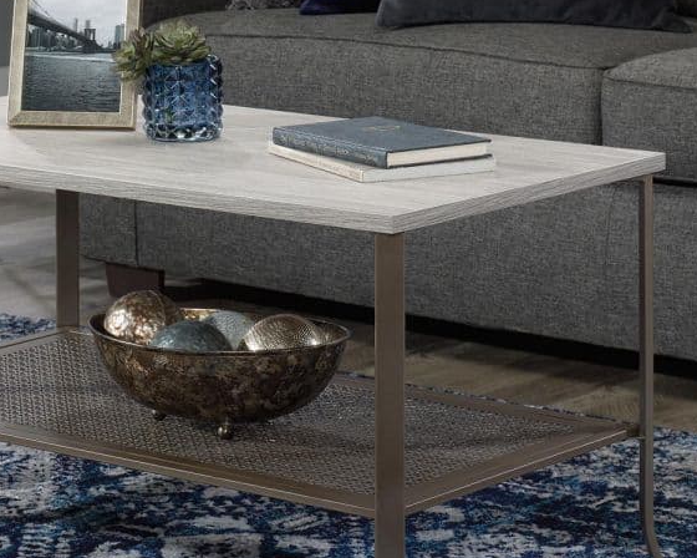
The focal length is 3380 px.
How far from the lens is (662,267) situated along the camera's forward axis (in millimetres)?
4766

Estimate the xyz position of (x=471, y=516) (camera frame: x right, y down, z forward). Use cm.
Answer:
(15, 28, 401)

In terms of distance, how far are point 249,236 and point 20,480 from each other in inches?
48.4

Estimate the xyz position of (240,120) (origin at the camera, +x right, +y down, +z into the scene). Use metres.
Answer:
(-0.13, -0.19, 4.07)

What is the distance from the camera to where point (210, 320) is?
3.70 meters

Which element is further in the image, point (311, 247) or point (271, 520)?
point (311, 247)

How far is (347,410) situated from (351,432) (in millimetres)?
152

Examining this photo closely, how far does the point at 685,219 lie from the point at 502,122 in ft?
1.24

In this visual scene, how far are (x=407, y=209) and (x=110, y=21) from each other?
854 millimetres

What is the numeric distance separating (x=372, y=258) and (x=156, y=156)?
1504 millimetres

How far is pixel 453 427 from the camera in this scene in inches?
146

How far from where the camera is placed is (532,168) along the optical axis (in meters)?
3.52

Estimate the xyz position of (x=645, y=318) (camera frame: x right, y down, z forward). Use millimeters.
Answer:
(322, 42, 3678)

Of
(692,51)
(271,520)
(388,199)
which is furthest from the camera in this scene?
(692,51)

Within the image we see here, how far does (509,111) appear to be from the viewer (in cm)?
496

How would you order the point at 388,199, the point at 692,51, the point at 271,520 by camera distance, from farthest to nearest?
the point at 692,51, the point at 271,520, the point at 388,199

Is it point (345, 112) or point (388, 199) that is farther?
point (345, 112)

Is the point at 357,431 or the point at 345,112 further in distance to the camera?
the point at 345,112

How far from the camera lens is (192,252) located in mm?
5487

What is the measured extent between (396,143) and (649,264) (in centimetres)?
37

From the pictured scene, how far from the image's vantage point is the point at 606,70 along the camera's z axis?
4894 mm

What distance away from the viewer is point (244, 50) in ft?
17.6

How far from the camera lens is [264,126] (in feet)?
13.1
